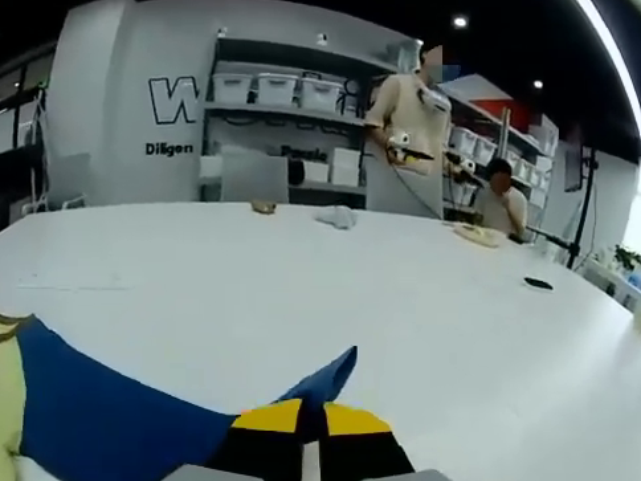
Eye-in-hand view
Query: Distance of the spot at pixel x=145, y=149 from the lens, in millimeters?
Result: 2083
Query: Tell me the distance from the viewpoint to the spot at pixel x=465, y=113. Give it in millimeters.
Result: 2560
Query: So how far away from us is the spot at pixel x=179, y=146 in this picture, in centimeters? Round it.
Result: 220
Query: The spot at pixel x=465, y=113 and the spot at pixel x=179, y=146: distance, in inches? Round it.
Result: 115
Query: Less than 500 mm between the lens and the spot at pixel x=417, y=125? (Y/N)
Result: N.
